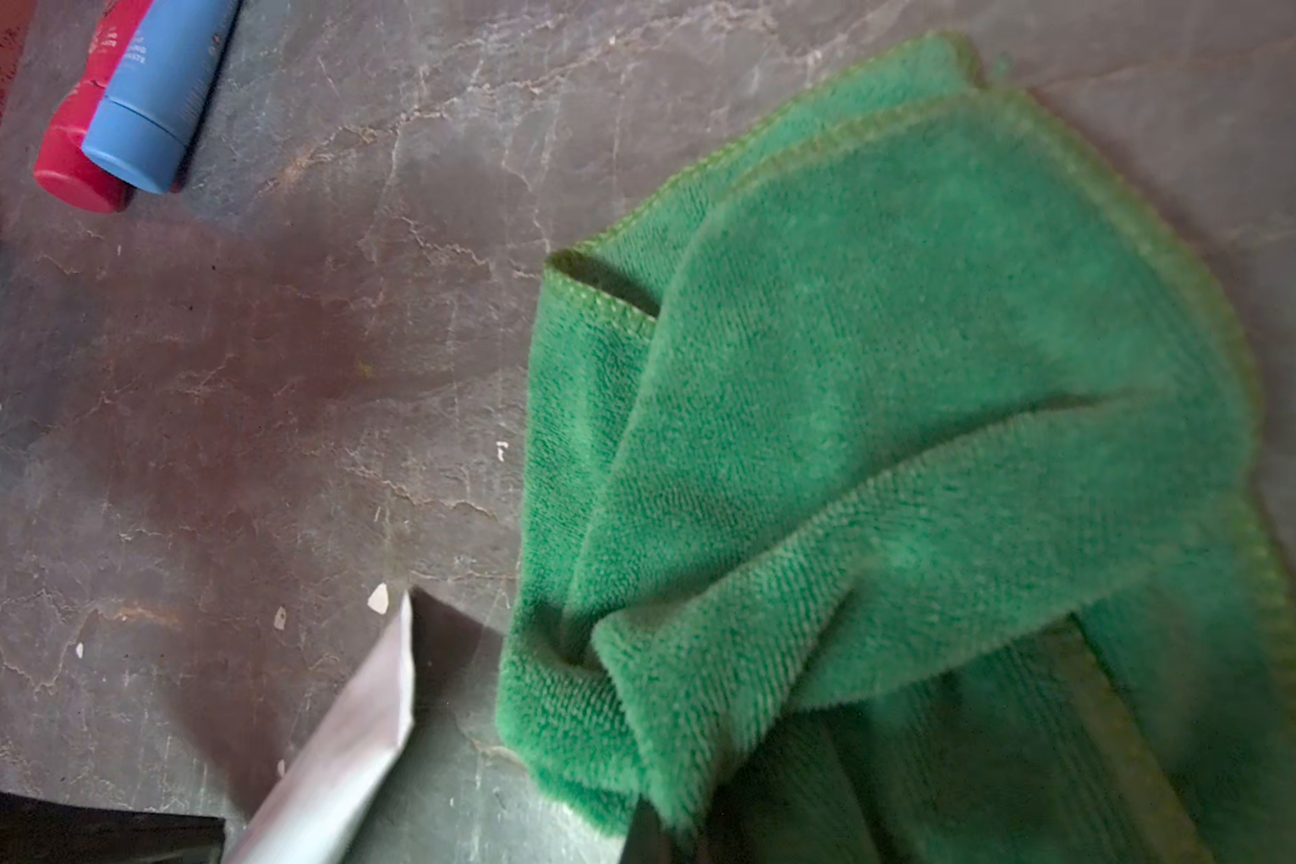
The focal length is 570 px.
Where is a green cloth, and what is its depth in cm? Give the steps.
Position in the image: (897, 438)
Opposite edges: (524, 525), (1268, 525)
Size in the image = 1268 - 524 = 744 px
True size: about 13.6 cm
Distance = focal length * true size / size in the image = 570 * 13.6 / 744 = 10.4 cm
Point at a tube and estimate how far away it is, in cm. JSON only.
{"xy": [299, 835], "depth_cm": 14.0}
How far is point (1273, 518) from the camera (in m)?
0.087
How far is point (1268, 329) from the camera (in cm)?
9.1
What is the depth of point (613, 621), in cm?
9.5
